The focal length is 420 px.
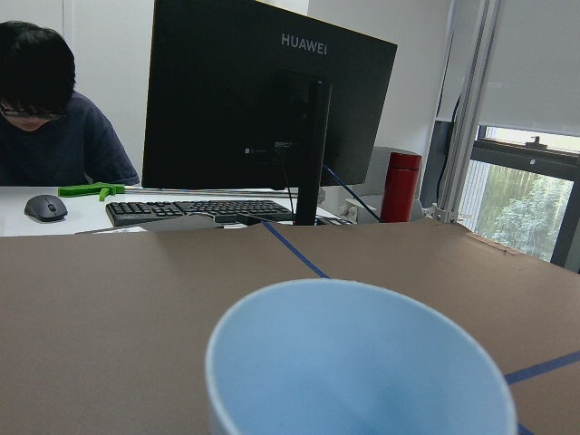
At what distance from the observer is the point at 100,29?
2004mm

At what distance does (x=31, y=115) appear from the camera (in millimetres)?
906

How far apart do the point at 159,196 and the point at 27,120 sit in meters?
0.346

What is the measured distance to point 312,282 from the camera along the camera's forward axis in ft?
0.629

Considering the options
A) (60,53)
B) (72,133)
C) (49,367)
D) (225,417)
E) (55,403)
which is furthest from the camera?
(72,133)

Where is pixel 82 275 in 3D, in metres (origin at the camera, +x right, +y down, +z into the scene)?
(-0.212, 0.060, 0.425)

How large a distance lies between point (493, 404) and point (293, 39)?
693mm

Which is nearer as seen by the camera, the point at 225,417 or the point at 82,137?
the point at 225,417

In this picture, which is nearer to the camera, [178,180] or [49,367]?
[49,367]

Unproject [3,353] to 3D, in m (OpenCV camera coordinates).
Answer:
(-0.203, 0.098, 0.294)

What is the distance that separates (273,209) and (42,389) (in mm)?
826

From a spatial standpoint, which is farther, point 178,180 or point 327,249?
point 178,180

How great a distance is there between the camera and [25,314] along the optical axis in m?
0.346

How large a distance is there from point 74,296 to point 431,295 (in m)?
0.371

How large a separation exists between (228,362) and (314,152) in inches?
23.25

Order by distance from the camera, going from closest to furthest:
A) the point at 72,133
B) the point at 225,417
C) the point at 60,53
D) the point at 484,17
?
the point at 225,417, the point at 484,17, the point at 60,53, the point at 72,133

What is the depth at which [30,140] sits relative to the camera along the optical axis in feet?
3.394

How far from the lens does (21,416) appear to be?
24.3cm

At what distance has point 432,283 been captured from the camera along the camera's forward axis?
1.692ft

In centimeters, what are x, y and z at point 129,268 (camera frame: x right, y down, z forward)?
(-17.4, 5.7, 45.2)

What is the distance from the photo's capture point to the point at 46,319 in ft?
1.122

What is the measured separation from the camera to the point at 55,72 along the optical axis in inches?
34.83

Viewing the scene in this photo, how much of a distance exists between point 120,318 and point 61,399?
10.0 cm
